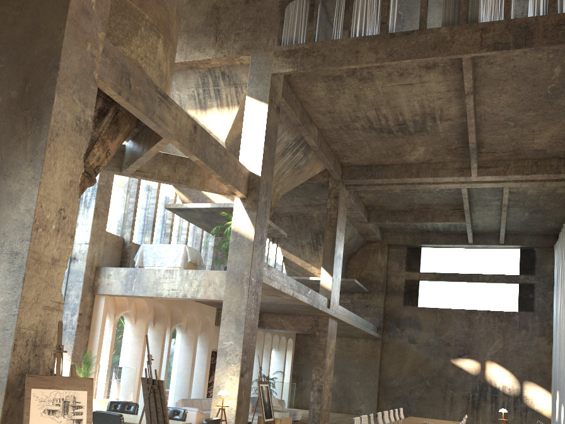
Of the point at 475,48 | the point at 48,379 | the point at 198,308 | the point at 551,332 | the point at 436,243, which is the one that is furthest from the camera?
the point at 436,243

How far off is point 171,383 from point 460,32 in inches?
1999

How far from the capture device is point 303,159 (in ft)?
62.6

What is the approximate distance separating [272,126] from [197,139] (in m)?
3.23

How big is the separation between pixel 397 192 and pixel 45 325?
59.9 feet

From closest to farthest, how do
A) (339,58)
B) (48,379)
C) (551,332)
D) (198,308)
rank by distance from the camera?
(48,379) < (339,58) < (198,308) < (551,332)

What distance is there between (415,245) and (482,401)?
831cm

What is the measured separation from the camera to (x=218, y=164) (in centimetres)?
1178

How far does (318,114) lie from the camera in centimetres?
1690

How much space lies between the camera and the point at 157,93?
9.79 meters

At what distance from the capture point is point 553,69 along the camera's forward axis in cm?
1344

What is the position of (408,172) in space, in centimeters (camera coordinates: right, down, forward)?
(439, -135, 1962)

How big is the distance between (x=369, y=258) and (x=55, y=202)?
23.6 metres

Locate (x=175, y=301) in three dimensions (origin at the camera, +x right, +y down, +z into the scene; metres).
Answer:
(-3.38, 2.81, 17.41)

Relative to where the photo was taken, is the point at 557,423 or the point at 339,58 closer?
the point at 339,58

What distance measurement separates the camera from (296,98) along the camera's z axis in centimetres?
1602

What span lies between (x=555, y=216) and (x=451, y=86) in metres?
11.9

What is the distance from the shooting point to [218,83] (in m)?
15.1

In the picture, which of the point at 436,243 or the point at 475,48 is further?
the point at 436,243

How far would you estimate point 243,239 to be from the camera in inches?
504

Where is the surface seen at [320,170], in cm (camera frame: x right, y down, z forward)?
(135, -148, 2028)

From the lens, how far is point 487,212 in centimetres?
2398
